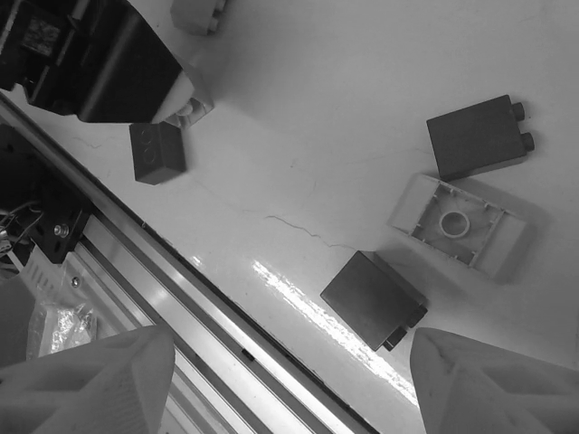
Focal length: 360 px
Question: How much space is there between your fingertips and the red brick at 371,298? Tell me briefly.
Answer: Roughly 9cm.

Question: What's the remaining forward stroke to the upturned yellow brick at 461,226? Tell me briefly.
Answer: 8cm along the approach axis.

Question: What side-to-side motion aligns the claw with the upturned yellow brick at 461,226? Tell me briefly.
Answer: Probably 8cm right.

